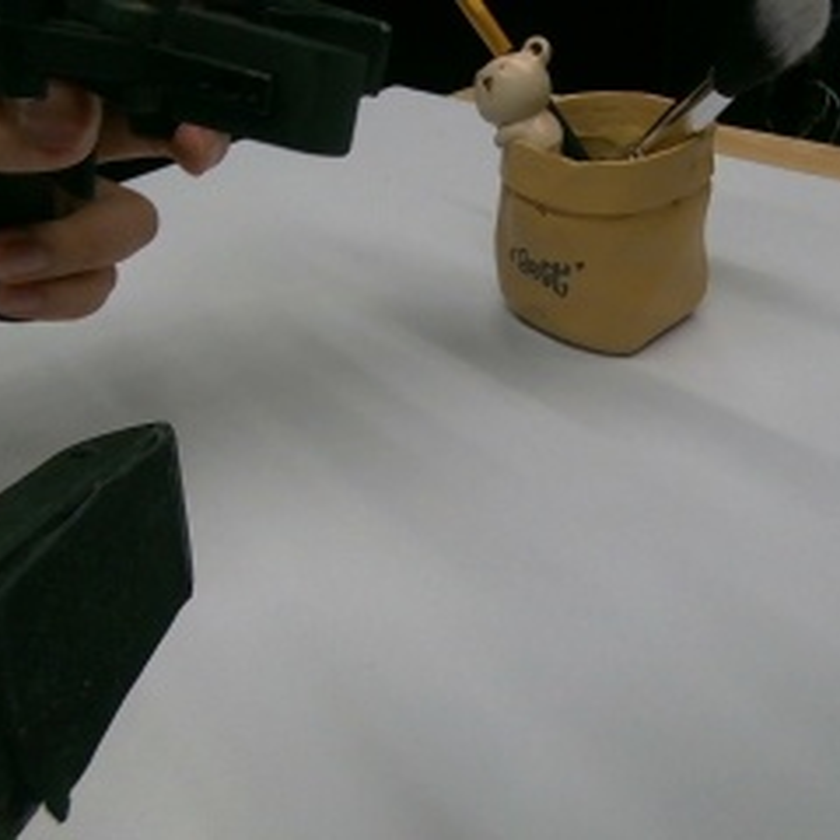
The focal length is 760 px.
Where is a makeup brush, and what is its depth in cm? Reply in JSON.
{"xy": [764, 50], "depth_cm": 21.8}
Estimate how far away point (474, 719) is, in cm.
18.2
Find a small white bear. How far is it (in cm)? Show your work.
Location: (512, 78)
Edge pixels: (478, 101), (551, 91)
Size in the image = √((551 - 478)² + (101 - 91)²) = 74 px
True size ≈ 2.6 cm
Depth = focal length × true size / size in the image = 760 × 2.6 / 74 = 26.7 cm
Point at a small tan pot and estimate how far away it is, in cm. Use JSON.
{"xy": [600, 218], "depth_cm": 25.9}
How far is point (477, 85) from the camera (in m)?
0.267
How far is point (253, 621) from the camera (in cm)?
21.2
